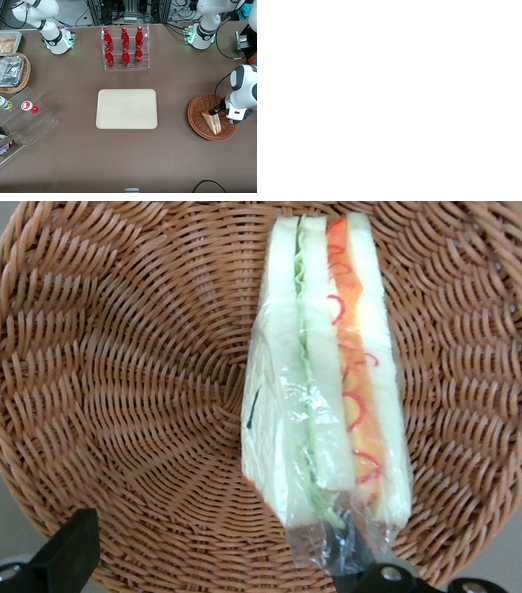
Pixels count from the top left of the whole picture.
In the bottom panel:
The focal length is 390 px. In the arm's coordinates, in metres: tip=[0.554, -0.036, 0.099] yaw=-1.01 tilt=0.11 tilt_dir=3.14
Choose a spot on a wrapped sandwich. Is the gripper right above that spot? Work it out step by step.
Wrapped sandwich: pixel (328, 370)
Where the gripper would land: (233, 439)
Error right in the image: about 0.044 m
Error up in the image: about 0.063 m
Image right, in the arm's axes = (cos(yaw), sin(yaw)) = (cos(-1.01), sin(-1.01)) = (0.532, -0.847)
Image up, in the arm's axes = (-sin(yaw), cos(yaw)) = (0.847, 0.532)
Move = error right * image right + error up * image up = 0.044 * (0.532, -0.847) + 0.063 * (0.847, 0.532) = (0.077, -0.004) m
Goal = tip + move = (0.554, -0.036) + (0.077, -0.004) = (0.631, -0.040) m
Distance to move = sqrt(0.077^2 + (-0.004)^2) = 0.077 m
Lined up (within 0.02 m)? 0.077 >= 0.02, so no
